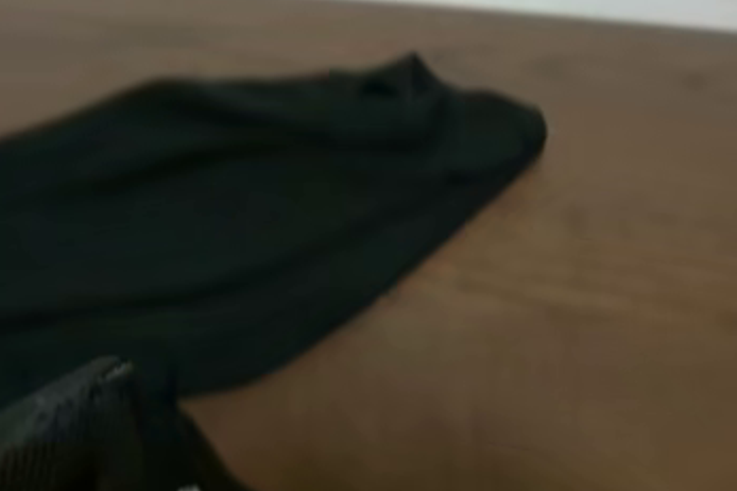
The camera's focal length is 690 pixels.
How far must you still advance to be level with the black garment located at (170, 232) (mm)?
205 millimeters

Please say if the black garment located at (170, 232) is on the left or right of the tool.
left

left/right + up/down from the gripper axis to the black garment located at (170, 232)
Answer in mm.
142 millimeters to the left / 109 millimeters down

